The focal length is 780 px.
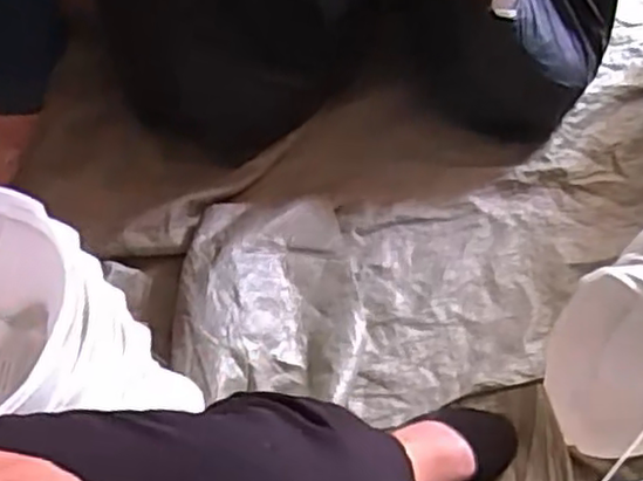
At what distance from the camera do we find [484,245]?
3.421 feet

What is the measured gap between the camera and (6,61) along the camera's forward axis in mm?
1094

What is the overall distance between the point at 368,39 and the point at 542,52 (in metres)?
0.253

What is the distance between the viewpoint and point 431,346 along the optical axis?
3.121 ft

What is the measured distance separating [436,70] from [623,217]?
0.339 metres

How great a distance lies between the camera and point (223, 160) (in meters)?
1.067

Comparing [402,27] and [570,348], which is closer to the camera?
[570,348]

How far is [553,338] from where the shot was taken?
0.914m

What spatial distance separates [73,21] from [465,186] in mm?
591

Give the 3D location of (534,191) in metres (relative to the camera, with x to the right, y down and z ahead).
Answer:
(0.306, -0.071, 1.105)

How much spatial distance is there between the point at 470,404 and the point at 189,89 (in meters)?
0.546

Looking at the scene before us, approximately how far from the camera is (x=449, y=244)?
1.046 metres

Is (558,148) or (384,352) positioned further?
(558,148)

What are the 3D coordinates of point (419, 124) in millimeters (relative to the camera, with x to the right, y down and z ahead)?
(146, -172, 1134)

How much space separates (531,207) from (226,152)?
433mm

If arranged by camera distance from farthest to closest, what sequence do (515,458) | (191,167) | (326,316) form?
(191,167)
(326,316)
(515,458)

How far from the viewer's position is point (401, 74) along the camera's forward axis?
3.560 feet

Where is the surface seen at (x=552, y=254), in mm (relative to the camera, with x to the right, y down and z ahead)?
(310, 18, 1039)

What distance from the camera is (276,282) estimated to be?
37.55 inches

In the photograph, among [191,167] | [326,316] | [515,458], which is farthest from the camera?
[191,167]

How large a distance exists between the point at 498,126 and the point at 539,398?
42.7 centimetres

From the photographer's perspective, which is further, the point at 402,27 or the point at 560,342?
the point at 402,27

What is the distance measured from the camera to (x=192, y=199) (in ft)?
3.272
